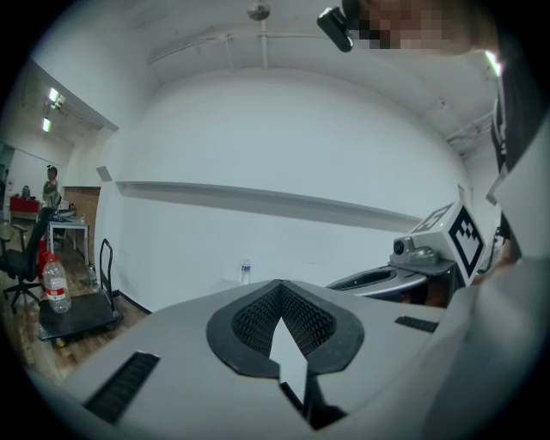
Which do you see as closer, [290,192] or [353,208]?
[290,192]

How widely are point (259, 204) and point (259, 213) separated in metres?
0.06

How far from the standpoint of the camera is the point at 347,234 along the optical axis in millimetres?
929

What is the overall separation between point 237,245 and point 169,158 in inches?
35.53

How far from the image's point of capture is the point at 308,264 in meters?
0.92

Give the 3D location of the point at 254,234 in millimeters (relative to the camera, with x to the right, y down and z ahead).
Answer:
(-155, 107, 922)

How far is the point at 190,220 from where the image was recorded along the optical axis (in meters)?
0.92

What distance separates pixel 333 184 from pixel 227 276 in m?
1.01

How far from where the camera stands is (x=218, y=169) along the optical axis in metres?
0.81

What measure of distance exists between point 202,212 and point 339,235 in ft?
3.52

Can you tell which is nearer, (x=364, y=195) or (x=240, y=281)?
(x=364, y=195)

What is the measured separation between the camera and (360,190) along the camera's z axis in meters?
0.80

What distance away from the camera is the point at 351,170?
79.0cm

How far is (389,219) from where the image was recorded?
93.4 cm

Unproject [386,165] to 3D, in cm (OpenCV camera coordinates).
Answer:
(84.8, -41.8, 78.2)

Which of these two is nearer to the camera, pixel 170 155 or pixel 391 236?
pixel 170 155

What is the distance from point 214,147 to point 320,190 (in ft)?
2.63

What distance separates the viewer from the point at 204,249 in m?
0.91

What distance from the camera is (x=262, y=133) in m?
0.79

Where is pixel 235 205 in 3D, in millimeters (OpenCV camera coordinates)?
(-299, -101, 931)

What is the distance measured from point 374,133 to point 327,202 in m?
0.69
